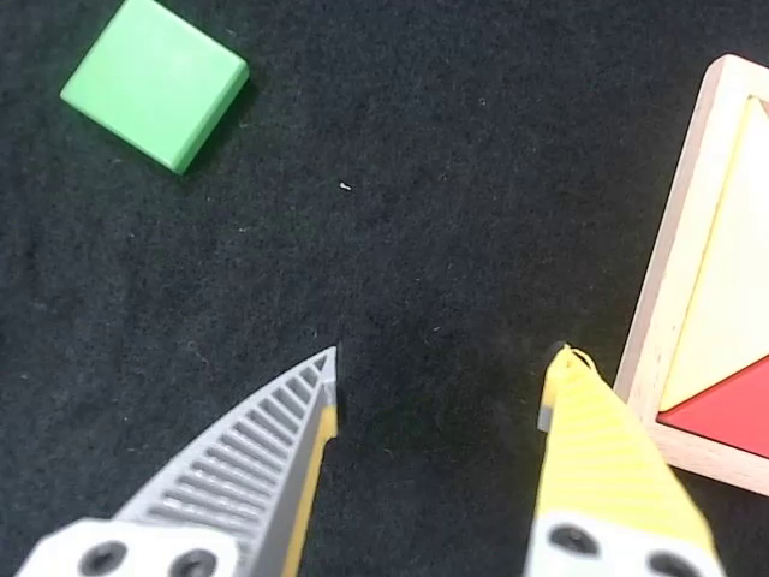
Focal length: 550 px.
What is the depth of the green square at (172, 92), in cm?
14.1
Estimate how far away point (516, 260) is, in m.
0.161
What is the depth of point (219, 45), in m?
0.158
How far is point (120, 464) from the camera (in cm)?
14.8
